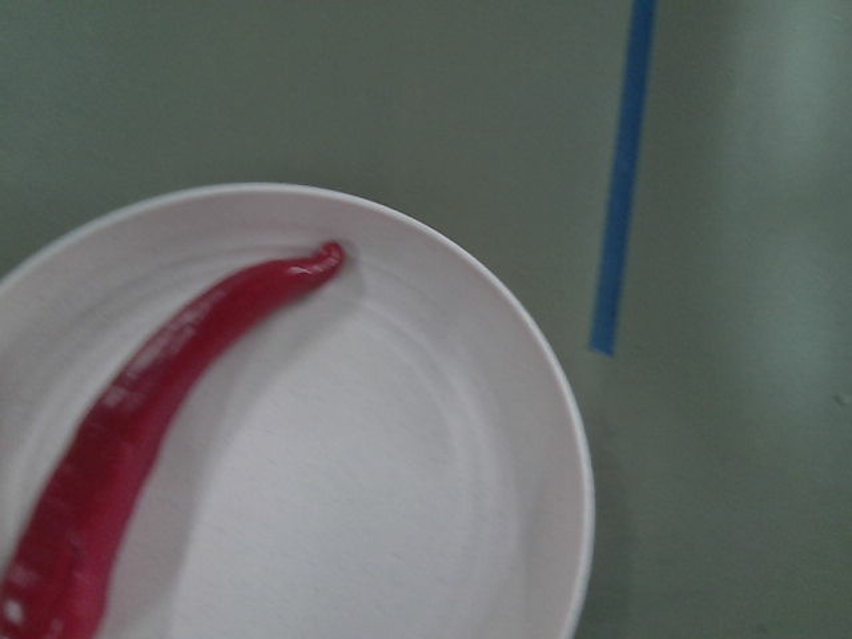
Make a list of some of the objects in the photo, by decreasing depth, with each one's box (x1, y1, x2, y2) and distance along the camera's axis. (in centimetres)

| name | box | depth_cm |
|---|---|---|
| blue tape strip | [590, 0, 656, 355] | 24.9 |
| white plate | [0, 185, 594, 639] | 22.0 |

